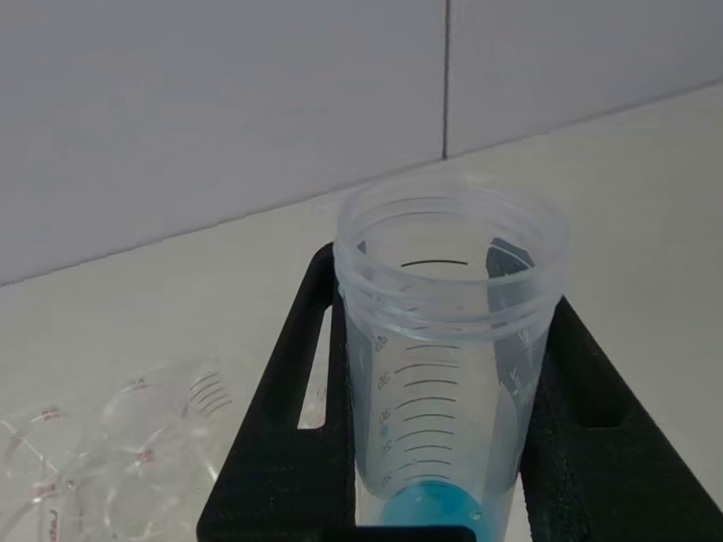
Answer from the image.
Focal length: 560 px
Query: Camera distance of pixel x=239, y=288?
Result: 386 millimeters
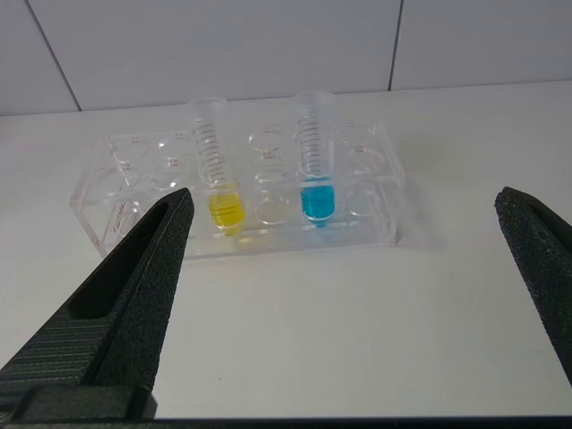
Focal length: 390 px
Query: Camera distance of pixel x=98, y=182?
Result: 395 millimeters
